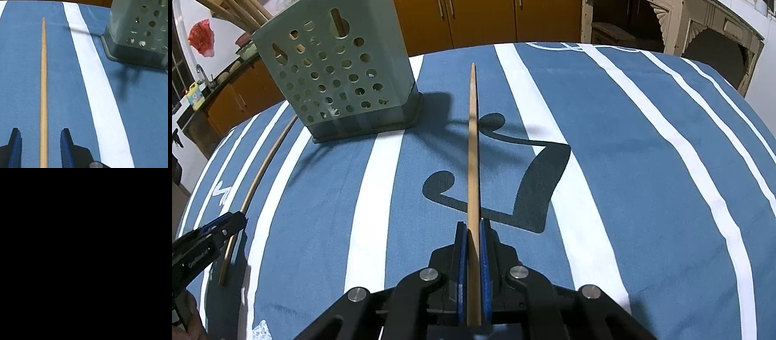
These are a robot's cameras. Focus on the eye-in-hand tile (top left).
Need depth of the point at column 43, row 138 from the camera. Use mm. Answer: approximately 126 millimetres
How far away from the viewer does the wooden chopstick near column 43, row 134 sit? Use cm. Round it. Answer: approximately 13 centimetres
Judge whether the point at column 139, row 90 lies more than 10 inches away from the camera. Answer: no
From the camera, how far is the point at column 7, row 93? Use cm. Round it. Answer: approximately 14 centimetres
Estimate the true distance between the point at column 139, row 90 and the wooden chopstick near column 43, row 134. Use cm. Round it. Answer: approximately 12 centimetres
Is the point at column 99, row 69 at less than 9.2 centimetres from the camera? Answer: no
